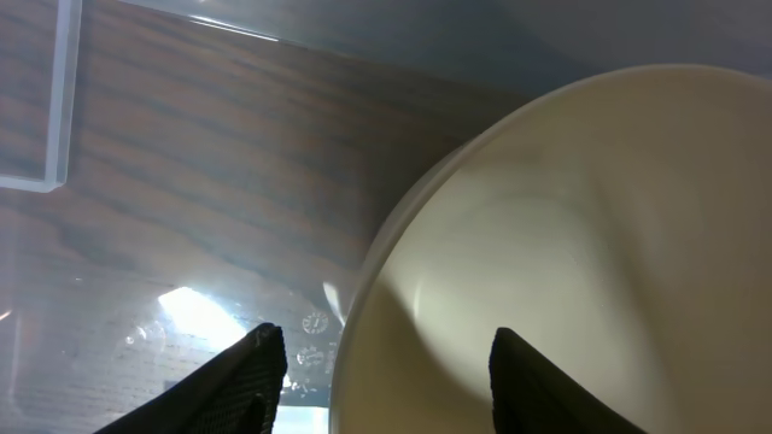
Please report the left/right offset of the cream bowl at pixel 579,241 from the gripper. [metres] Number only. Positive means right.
+0.087
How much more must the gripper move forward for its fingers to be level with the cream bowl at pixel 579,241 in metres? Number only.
0.081
